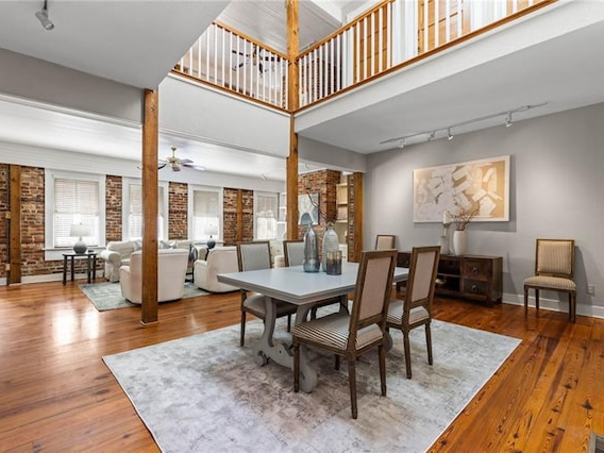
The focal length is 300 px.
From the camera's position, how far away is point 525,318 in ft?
12.5

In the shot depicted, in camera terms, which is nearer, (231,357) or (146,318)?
(231,357)

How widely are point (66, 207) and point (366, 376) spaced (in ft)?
22.6

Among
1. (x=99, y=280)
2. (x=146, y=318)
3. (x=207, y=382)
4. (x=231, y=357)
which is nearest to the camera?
(x=207, y=382)

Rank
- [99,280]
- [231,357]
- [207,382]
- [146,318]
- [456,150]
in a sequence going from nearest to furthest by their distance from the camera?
[207,382]
[231,357]
[146,318]
[456,150]
[99,280]

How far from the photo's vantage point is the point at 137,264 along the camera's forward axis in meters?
4.15

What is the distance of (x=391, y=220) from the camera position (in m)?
5.93

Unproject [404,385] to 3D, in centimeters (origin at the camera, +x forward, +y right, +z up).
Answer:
(219, 73, -113)

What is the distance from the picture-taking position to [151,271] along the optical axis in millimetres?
3452

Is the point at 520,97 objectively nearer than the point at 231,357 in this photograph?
No

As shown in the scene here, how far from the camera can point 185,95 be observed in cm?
376

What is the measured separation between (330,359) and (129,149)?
5631 mm

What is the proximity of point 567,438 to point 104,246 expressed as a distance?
7.66 metres

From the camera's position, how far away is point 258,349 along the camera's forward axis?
2.48m

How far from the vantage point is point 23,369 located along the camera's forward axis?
7.62 ft

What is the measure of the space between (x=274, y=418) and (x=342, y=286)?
0.92 metres

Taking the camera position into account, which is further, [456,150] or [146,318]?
[456,150]

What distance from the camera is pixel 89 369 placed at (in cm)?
236

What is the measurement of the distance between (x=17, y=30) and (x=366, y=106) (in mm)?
3439

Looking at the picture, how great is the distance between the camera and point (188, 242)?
7.33 meters

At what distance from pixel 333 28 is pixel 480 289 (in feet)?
18.0

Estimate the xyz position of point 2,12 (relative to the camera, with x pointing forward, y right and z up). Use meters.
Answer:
(2.18, -2.21, 1.58)

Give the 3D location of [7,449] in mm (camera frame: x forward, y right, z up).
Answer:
(1497, -1490, -1128)
